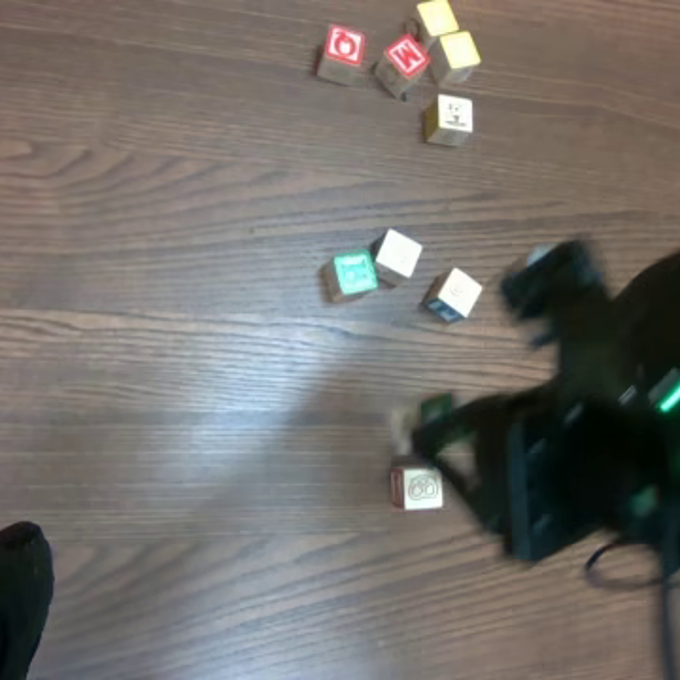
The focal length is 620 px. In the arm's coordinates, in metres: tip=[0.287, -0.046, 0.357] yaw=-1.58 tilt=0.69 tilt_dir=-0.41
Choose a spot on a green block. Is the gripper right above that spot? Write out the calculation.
Green block: pixel (354, 263)
Where the gripper would land: (203, 467)
Offset right in the picture ~ 0.100 m
Offset up in the picture ~ 0.152 m
Picture right, in the arm's axes = (cos(yaw), sin(yaw)) = (cos(-1.58), sin(-1.58)) = (-0.009, -1.000)
Picture up, in the arm's axes = (-sin(yaw), cos(yaw)) = (1.000, -0.009)
Move = offset right * picture right + offset up * picture up = 0.100 * (-0.009, -1.000) + 0.152 * (1.000, -0.009) = (0.151, -0.101) m
Target = tip + move = (0.287, -0.046) + (0.151, -0.101) = (0.438, -0.147) m
Length of the move = sqrt(0.151**2 + (-0.101)**2) = 0.182 m
Lined up (within 0.02 m)? 0.182 >= 0.02, so no
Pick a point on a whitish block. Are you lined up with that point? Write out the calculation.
Whitish block: pixel (395, 252)
Where the gripper would land: (203, 467)
Offset right in the picture ~ 0.133 m
Offset up in the picture ~ 0.164 m
Picture right, in the arm's axes = (cos(yaw), sin(yaw)) = (cos(-1.58), sin(-1.58)) = (-0.009, -1.000)
Picture up, in the arm's axes = (-sin(yaw), cos(yaw)) = (1.000, -0.009)
Move = offset right * picture right + offset up * picture up = 0.133 * (-0.009, -1.000) + 0.164 * (1.000, -0.009) = (0.163, -0.134) m
Target = tip + move = (0.287, -0.046) + (0.163, -0.134) = (0.450, -0.180) m
Length of the move = sqrt(0.163**2 + (-0.134)**2) = 0.211 m
Lined up (within 0.02 m)? 0.211 >= 0.02, so no
